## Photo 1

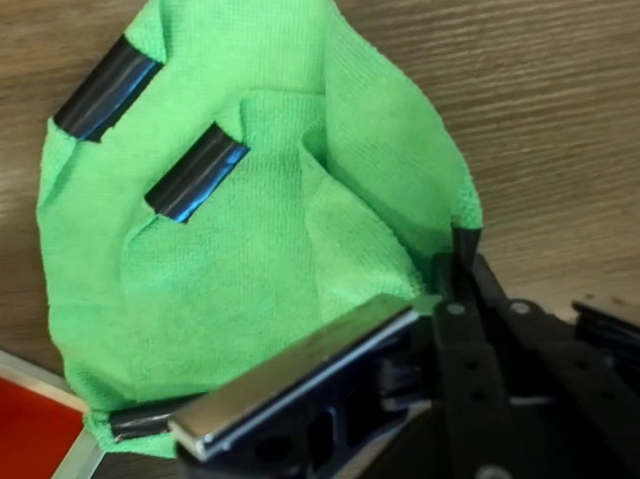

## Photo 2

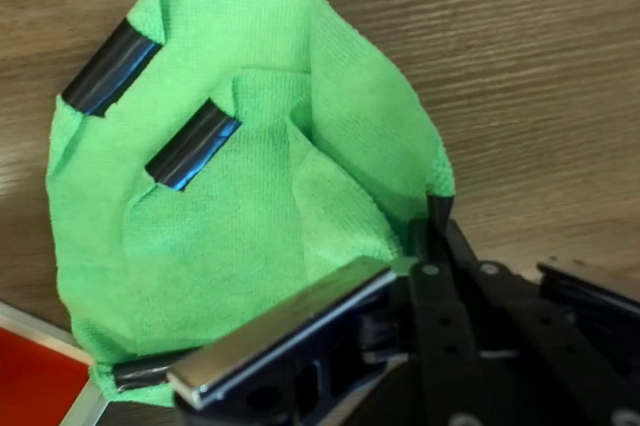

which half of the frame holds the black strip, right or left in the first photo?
left
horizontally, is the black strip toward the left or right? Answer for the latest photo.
left
